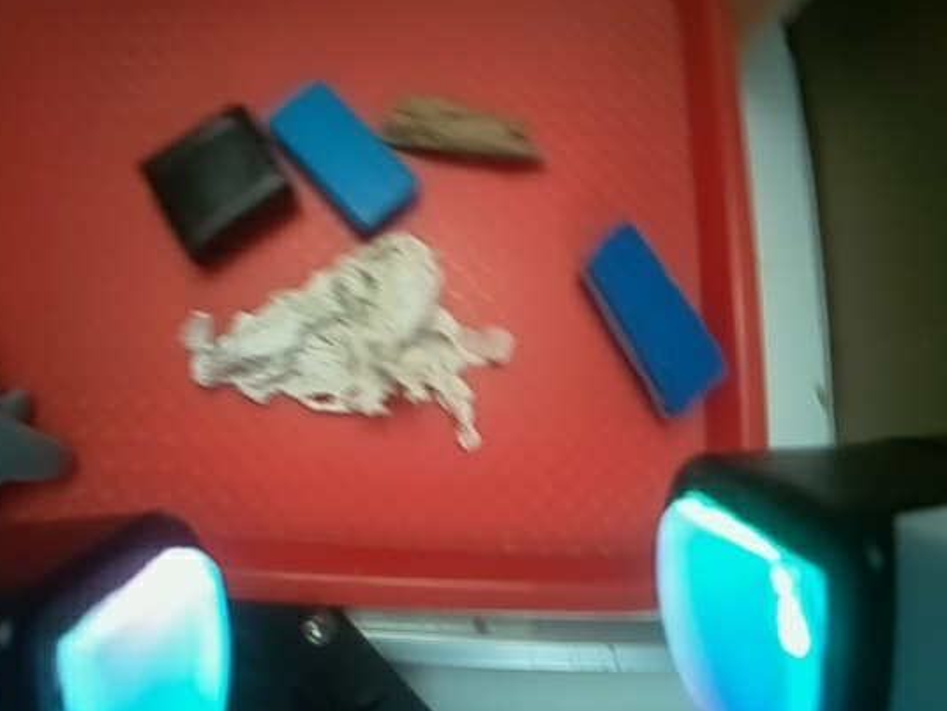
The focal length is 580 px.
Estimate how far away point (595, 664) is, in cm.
21.9
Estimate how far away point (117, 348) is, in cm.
22.6
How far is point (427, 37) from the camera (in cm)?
25.7
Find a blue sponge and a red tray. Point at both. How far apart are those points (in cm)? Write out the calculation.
Blue sponge: at (656, 316), depth ≈ 22.7 cm
Red tray: at (9, 14), depth ≈ 24.5 cm
Difference across the image ≈ 31.5 cm
Depth difference = 24.5 - 22.7 = 1.8 cm
Total distance = sqrt(difference across the image^2 + depth difference^2) = sqrt(31.5^2 + 1.8^2) = 31.6 cm
